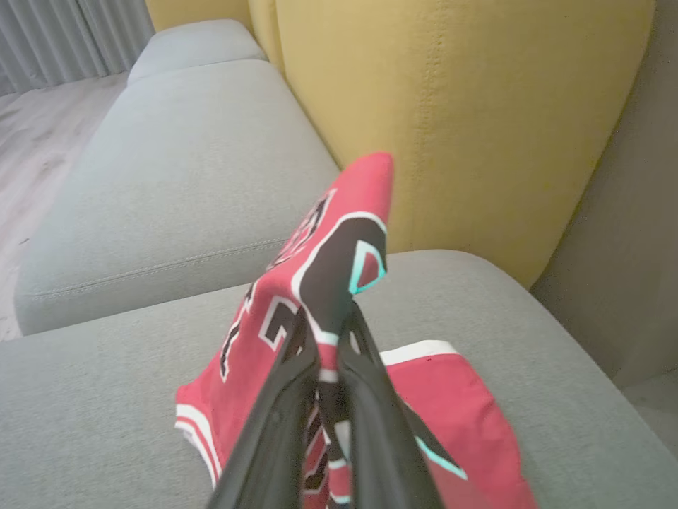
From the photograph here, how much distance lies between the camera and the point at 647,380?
0.658m

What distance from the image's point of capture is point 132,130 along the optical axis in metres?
0.790

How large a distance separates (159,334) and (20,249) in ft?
3.878

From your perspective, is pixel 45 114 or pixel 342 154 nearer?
pixel 342 154

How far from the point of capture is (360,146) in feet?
1.886

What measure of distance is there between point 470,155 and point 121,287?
0.492 metres

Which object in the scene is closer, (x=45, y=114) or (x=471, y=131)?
(x=471, y=131)

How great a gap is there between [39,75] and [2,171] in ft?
5.977

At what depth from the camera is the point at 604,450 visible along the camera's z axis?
24.5cm

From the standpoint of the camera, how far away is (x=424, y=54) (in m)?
0.383

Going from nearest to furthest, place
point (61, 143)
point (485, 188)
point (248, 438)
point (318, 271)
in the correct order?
point (248, 438) < point (318, 271) < point (485, 188) < point (61, 143)

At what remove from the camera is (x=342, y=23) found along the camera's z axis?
0.561m

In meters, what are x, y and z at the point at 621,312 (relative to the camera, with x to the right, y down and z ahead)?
(0.444, 0.091, 0.548)

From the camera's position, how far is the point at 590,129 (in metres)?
0.459

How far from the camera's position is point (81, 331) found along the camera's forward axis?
35.9cm

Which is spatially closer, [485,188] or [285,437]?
[285,437]

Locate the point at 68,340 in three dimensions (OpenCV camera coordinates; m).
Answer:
(-0.286, 0.090, 0.343)

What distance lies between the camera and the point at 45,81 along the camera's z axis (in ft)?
9.322

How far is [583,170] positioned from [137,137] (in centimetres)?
82.9

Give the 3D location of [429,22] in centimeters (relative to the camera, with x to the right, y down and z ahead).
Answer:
(9.1, -23.4, 36.9)

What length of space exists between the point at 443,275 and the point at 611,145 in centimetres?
32.5

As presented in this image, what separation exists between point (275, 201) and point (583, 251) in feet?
1.659

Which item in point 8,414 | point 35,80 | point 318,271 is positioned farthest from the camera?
point 35,80
